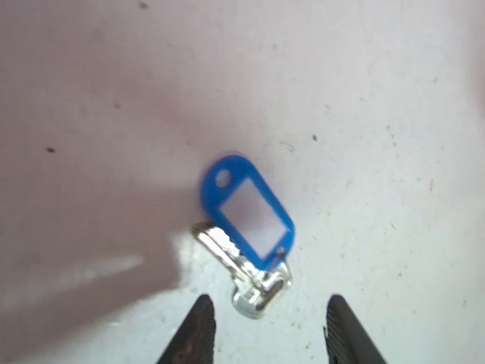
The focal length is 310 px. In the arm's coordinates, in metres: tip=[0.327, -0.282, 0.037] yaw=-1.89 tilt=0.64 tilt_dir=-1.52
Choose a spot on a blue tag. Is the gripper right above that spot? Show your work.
Blue tag: pixel (248, 212)
Where the gripper would land: (225, 269)
Error right in the picture ≈ 0.009 m
Error up in the picture ≈ 0.020 m
Picture right, in the arm's axes = (cos(yaw), sin(yaw)) = (cos(-1.89), sin(-1.89)) = (-0.314, -0.949)
Picture up, in the arm's axes = (-sin(yaw), cos(yaw)) = (0.949, -0.314)
Move = error right × picture right + error up × picture up = 0.009 × (-0.314, -0.949) + 0.020 × (0.949, -0.314) = (0.016, -0.015) m
Target = tip + move = (0.327, -0.282) + (0.016, -0.015) = (0.343, -0.297) m
Distance to move = √(0.016² + (-0.015)²) = 0.022 m
Lined up (within 0.02 m)? 0.022 ≥ 0.02, so no
